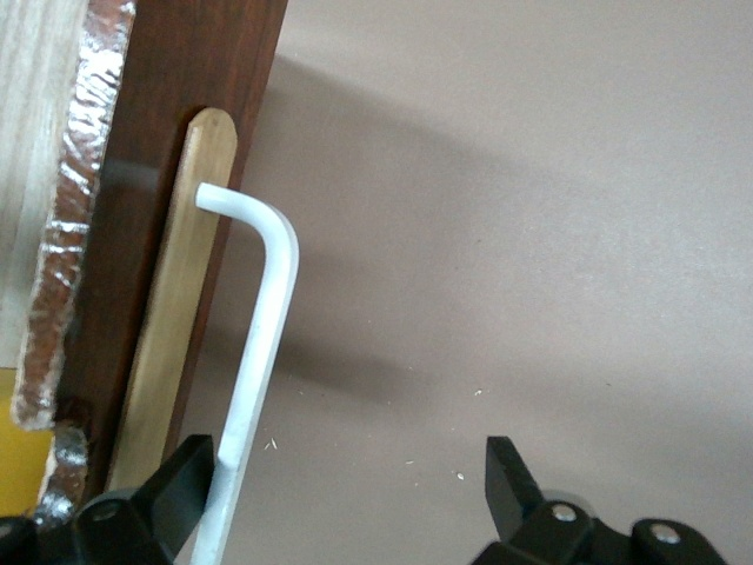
Can you tell me how I should move the hand, sideways, vertically and forward or back, to get to the yellow block located at (25, 450)?
A. right 4.6 in, then up 0.1 in, then back 0.0 in
B. left 4.6 in, then up 0.1 in, then back 0.0 in
Answer:
B
how far should the hand go to the side and up or down to be in front of the white handle located at (273, 226)
A. left 0.8 in, then up 3.2 in
B. left 0.8 in, then down 3.2 in
Answer:
A
